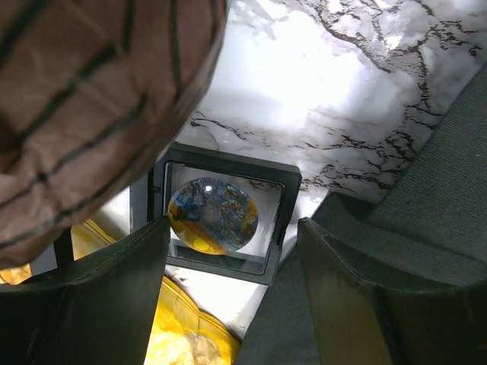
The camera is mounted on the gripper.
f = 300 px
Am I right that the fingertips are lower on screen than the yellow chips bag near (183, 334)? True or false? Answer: false
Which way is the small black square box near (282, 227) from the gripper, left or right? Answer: right
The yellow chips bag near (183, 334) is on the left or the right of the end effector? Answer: left
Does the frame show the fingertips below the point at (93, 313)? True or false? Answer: false
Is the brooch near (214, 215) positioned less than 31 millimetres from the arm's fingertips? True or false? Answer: true
